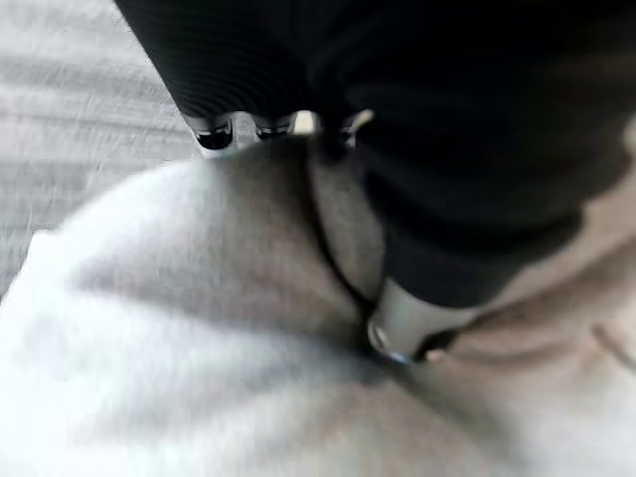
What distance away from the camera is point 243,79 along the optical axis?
6.1 cm

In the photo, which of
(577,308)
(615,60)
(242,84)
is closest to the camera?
(615,60)

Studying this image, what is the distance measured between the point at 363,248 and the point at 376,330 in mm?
26

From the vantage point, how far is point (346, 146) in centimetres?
9.0

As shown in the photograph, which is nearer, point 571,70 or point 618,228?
point 571,70

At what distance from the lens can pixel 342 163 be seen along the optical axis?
0.090m

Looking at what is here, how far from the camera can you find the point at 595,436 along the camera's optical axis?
0.098 m

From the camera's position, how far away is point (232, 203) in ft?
0.321

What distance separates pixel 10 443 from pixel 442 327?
0.132 meters

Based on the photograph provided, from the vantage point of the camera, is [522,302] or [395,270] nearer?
[395,270]

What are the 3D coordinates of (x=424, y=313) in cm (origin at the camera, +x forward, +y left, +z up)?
(7.9, -2.6, -1.4)

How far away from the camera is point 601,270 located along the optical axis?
0.093m

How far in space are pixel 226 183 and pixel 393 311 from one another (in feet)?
0.213

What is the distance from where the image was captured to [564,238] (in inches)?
2.07

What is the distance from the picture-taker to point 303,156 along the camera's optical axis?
0.100m

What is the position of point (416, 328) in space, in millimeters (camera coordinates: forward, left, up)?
(87, -26, -20)

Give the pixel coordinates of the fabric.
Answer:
(179, 327)

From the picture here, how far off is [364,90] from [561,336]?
103 mm
